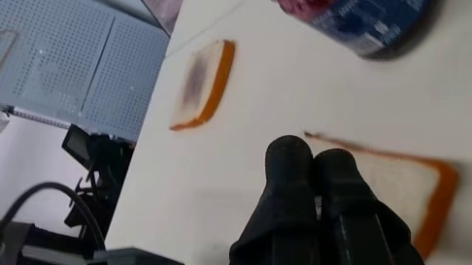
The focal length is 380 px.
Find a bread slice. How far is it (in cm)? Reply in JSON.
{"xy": [205, 81], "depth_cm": 44.5}
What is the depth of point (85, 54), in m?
1.518
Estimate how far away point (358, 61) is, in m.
0.233
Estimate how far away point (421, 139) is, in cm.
17.5
